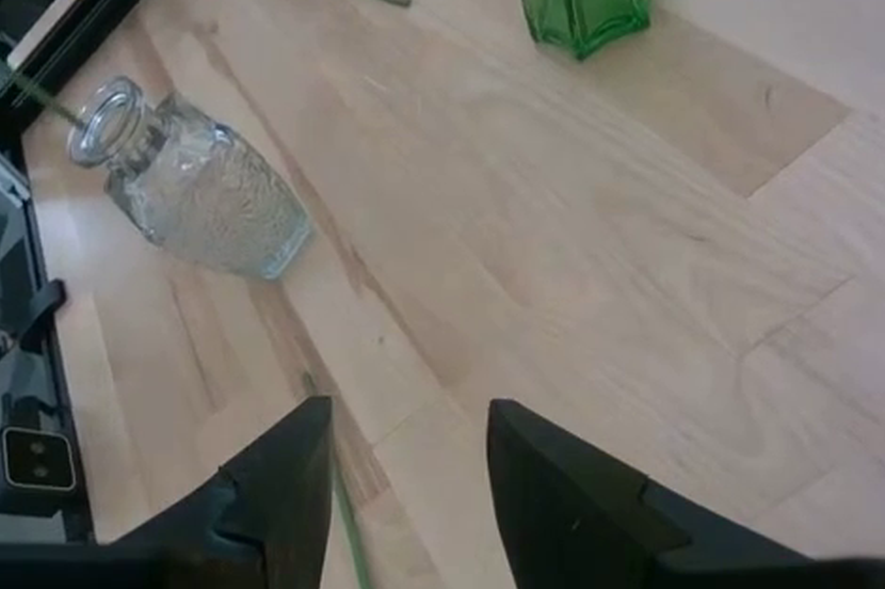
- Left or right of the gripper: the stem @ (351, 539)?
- Left.
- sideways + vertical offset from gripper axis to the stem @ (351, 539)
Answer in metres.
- 0.013 metres left and 0.137 metres down.
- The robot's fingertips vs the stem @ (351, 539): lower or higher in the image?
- Higher.
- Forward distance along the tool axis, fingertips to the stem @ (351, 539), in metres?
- Approx. 0.126 metres.
